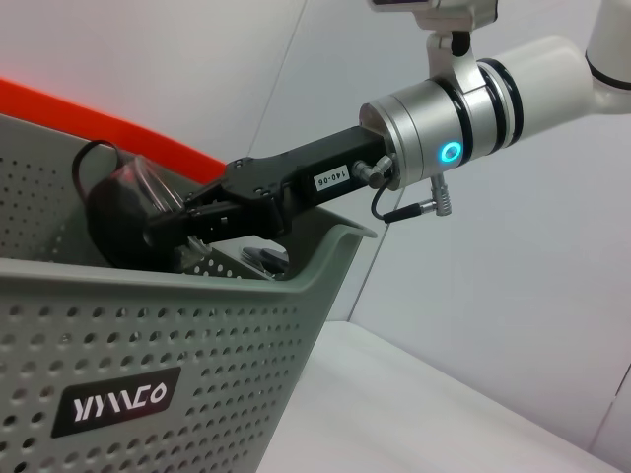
How far are the spot at pixel (536, 240) and the spot at pixel (493, 438) from each other, in mm?
Answer: 299 mm.
Estimate how far the spot at pixel (385, 424) lies from the spot at pixel (299, 341) in the physical scene. Report lengths in mm.
Answer: 310 mm.
Relative to the camera, is the spot at pixel (385, 424) farther off than the spot at pixel (299, 341)?
Answer: Yes.
Is the spot at pixel (536, 240) less than 2000 mm from the camera?
Answer: Yes.
distance from camera to the spot at pixel (315, 109), in mm?
Answer: 707 mm.
What's the range from the camera to the spot at pixel (368, 385), in mm?
Answer: 717 mm.
Let me know the depth of the spot at pixel (493, 438). Report lengths in mm.
Answer: 712 mm.
